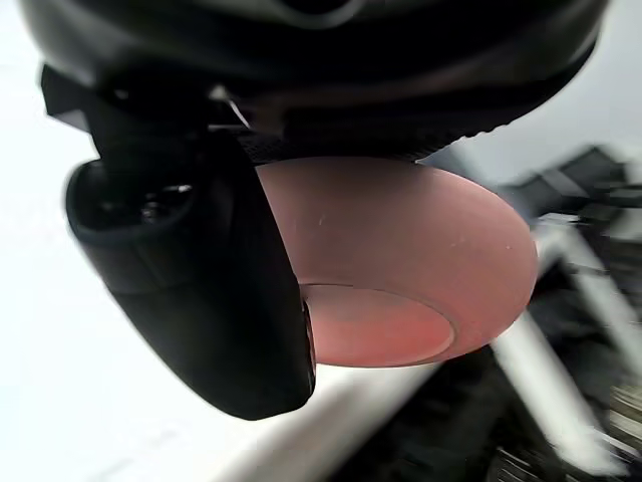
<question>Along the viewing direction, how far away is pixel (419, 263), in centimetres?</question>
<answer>Around 8.3 centimetres.</answer>
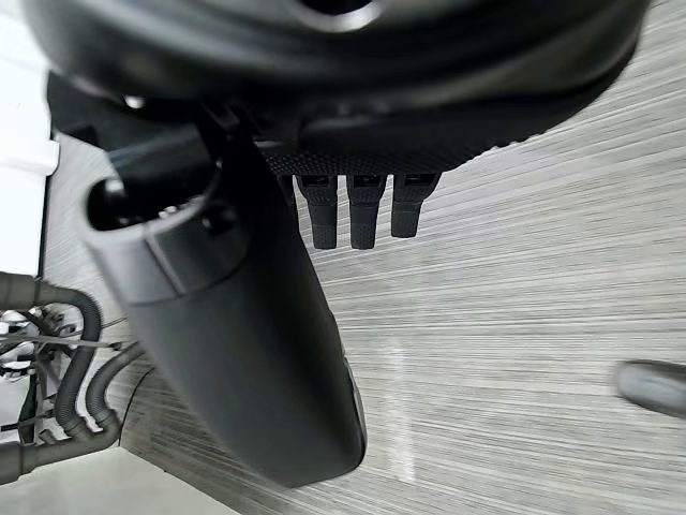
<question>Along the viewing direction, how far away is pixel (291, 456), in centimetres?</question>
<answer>Around 6.9 centimetres.</answer>
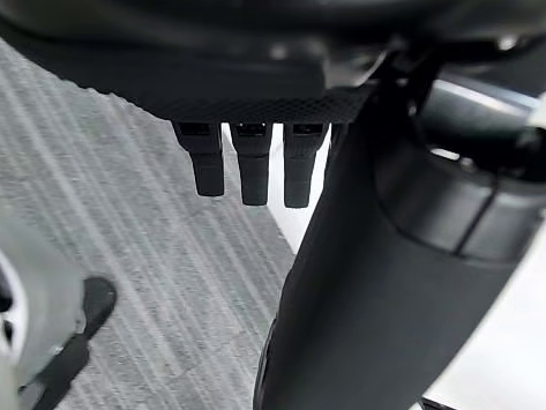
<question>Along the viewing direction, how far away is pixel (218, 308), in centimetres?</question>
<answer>Around 55.5 centimetres.</answer>
